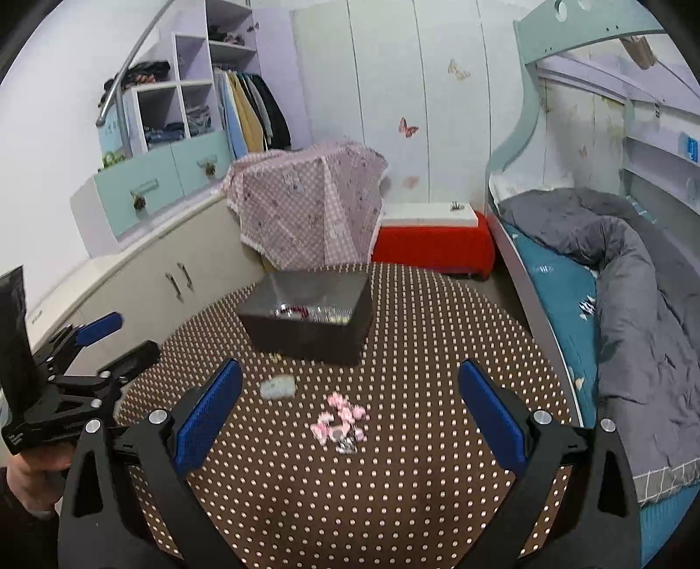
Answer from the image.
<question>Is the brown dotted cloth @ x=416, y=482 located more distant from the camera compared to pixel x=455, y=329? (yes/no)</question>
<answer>No.</answer>
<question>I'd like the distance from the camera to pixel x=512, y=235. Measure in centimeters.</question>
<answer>109.4cm.</answer>
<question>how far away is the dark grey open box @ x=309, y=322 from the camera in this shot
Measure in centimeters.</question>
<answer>27.2cm.</answer>
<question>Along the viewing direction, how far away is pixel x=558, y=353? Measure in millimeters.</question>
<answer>575mm.</answer>
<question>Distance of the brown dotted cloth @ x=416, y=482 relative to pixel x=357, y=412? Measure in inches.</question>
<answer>3.5in.</answer>
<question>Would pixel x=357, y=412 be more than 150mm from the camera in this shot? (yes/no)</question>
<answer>Yes.</answer>
